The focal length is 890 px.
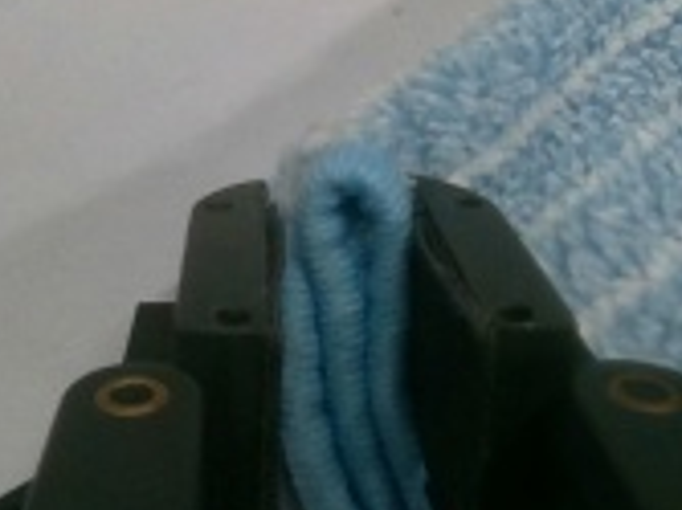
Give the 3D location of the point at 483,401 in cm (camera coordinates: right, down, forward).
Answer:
(1.1, 1.2, 7.3)

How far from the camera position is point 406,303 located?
0.090 m

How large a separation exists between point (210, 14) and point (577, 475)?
8.7 centimetres

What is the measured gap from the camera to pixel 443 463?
8.1cm

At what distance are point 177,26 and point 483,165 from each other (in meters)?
0.051

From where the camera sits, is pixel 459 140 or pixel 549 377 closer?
pixel 549 377

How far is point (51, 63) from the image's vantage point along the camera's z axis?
0.386ft

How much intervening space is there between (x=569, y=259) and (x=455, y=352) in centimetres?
3.0

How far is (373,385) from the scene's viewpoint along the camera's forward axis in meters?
0.091

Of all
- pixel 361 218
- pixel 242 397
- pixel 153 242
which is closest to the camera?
pixel 242 397

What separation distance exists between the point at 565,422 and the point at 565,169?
1.63 inches

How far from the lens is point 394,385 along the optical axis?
0.295 feet

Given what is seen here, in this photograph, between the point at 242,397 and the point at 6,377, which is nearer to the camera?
the point at 242,397

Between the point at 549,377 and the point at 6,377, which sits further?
the point at 6,377

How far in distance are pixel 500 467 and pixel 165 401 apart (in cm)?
2.8

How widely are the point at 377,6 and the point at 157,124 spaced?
0.041 meters

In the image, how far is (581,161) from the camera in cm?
10.6

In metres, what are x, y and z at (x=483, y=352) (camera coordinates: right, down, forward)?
(0.011, 0.008, 0.072)

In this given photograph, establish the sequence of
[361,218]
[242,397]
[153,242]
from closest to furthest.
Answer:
[242,397]
[361,218]
[153,242]

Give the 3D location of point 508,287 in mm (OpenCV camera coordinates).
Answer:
(14, 3, 76)

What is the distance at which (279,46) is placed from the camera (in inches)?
5.07

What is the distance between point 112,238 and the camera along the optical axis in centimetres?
11.2

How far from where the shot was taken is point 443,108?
0.343 feet
